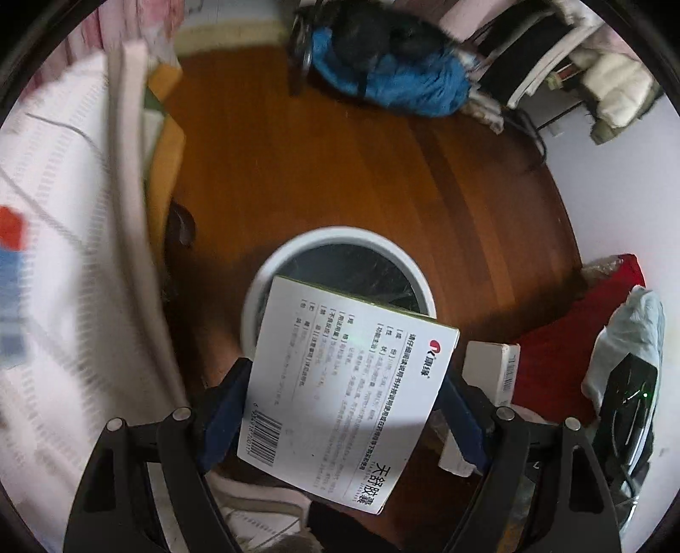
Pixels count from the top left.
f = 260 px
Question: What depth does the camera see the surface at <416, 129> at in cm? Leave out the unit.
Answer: 77.8

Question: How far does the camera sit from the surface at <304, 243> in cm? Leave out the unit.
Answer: 29.1

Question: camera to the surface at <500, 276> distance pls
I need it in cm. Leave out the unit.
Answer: 80.8

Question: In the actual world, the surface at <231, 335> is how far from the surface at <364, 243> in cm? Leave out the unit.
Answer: 34.0

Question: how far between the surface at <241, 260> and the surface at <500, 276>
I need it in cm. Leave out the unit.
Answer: 82.3

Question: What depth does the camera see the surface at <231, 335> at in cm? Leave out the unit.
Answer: 49.3

